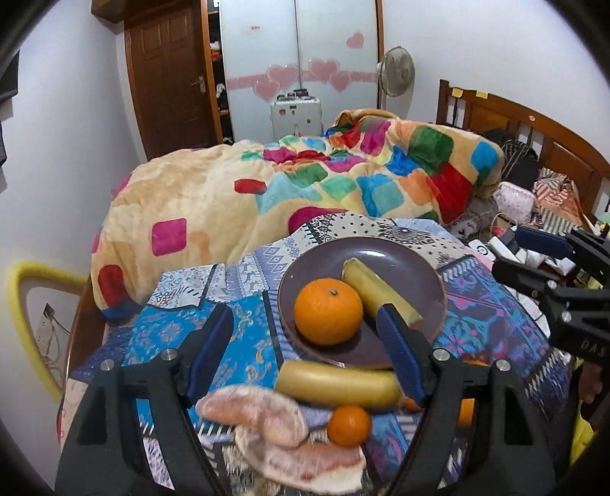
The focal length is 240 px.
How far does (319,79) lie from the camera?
1.616m

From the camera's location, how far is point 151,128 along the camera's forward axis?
1869 mm

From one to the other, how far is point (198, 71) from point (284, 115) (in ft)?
4.154

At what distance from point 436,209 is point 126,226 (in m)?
0.793

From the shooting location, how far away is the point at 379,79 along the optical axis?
130.3cm

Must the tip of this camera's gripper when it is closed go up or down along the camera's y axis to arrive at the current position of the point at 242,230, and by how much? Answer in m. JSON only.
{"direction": "up", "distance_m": 0.067}

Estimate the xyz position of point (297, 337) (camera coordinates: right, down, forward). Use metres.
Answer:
(-0.008, 0.089, 0.217)

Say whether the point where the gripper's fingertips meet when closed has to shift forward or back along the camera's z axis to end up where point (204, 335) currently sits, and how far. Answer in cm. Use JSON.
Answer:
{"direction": "back", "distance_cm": 4.9}

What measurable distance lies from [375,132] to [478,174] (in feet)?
1.402

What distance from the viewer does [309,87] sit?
164.7cm

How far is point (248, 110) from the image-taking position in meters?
1.649

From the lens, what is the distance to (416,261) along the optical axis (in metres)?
0.285

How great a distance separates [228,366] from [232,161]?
667 mm

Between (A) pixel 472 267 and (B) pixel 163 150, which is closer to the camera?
(A) pixel 472 267

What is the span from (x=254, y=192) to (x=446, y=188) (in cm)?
51.5

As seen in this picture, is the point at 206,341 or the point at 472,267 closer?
the point at 206,341

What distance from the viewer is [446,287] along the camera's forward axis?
0.269 metres

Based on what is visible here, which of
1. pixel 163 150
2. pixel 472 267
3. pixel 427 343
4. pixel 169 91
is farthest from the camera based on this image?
pixel 163 150

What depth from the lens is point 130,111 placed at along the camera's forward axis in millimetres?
1639

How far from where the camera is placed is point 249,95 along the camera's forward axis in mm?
1579

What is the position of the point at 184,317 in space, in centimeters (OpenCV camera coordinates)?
(-15.6, 9.2, 26.4)

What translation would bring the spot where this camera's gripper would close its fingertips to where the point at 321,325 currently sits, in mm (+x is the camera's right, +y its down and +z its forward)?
(14, 34, 66)

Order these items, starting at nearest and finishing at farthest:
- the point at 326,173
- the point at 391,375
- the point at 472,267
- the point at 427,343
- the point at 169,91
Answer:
the point at 427,343 < the point at 391,375 < the point at 472,267 < the point at 326,173 < the point at 169,91

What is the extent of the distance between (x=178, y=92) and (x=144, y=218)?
2156 mm

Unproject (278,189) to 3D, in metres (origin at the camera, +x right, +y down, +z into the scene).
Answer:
(-0.059, -0.124, 0.499)

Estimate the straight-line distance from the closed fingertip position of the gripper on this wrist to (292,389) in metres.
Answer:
0.097

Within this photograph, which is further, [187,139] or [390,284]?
[187,139]
